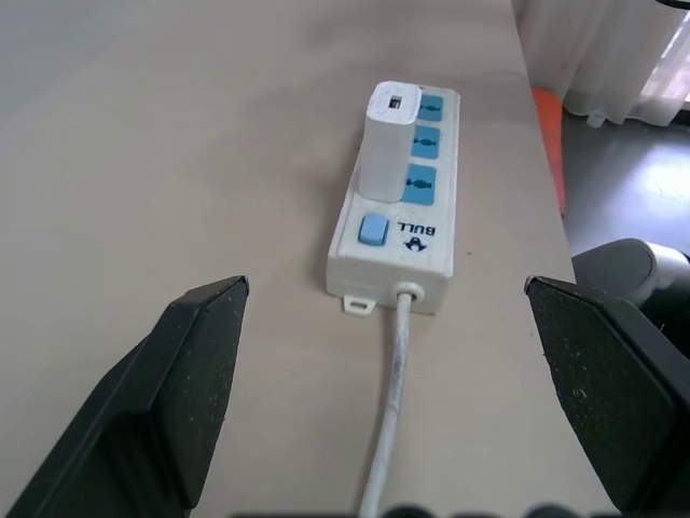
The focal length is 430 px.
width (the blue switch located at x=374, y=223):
0.012 m
